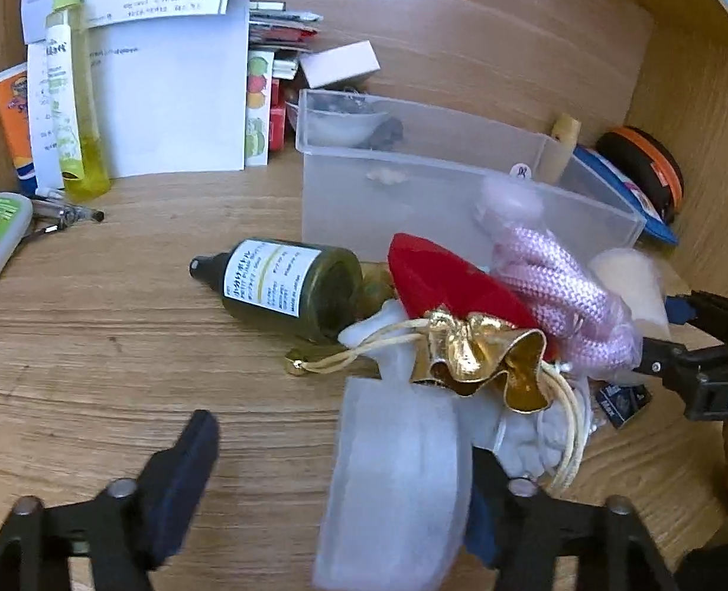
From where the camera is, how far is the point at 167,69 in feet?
0.731

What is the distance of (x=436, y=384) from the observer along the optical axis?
0.108m

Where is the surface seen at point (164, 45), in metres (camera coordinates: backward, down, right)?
(-0.207, -0.206, -0.150)

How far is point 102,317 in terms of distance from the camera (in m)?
0.157

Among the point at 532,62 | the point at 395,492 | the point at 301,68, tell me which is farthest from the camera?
the point at 532,62

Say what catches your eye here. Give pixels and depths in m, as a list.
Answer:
- gold pouch [483, 353]: 0.105 m
- white tape roll [395, 496]: 0.075 m

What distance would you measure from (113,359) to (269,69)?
25.6 centimetres

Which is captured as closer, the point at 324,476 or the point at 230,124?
the point at 324,476

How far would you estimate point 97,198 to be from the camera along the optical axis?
241 millimetres

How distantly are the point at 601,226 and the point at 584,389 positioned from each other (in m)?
0.154

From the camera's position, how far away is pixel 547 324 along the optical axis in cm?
11.6

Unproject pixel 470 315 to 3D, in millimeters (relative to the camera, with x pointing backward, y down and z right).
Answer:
(-113, 6, 34)

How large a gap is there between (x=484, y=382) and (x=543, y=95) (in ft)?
1.592

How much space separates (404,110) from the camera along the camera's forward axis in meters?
0.301

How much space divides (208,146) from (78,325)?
0.196 metres

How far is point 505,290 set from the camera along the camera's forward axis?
4.67 inches

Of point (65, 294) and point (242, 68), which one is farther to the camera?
point (242, 68)

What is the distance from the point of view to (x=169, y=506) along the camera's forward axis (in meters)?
0.061
